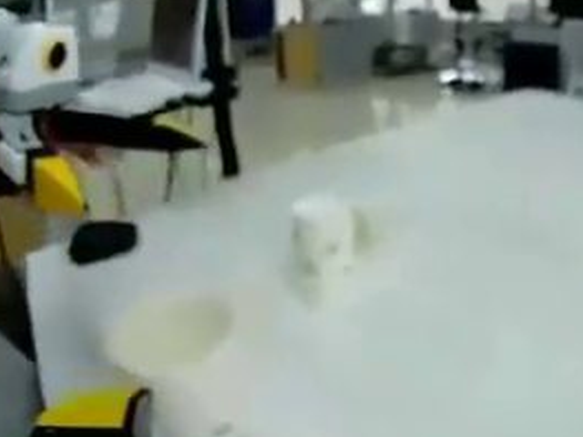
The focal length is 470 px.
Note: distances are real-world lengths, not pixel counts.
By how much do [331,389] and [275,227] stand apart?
0.284 metres

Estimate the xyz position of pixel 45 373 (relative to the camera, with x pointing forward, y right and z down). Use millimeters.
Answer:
(369, -233, 138)

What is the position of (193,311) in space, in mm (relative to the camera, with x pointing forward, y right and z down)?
(264, -58, 53)

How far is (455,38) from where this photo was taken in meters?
5.361

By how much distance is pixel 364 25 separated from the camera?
542.6 cm

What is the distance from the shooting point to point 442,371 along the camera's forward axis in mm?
314

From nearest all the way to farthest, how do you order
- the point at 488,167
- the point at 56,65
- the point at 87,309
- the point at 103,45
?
the point at 56,65 < the point at 87,309 < the point at 488,167 < the point at 103,45

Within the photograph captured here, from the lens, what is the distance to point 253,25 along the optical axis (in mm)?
6026

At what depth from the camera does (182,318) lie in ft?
0.865

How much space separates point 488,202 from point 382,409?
352mm

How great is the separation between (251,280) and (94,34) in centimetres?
626.9

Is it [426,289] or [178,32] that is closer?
[426,289]

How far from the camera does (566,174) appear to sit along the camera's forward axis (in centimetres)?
59.7

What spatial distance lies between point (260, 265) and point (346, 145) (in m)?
0.424

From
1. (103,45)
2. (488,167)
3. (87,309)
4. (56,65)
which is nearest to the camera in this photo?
(56,65)

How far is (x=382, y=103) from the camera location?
15.027ft

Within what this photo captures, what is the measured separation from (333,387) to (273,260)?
20.3cm

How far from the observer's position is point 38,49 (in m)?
0.310

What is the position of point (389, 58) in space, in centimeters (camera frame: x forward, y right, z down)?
(562.0, 118.4, -203.5)

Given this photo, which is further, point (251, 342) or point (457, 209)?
point (457, 209)

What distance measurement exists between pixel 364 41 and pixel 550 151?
5.249m

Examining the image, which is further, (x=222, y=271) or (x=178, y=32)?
(x=178, y=32)

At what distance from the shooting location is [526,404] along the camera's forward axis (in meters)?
0.265
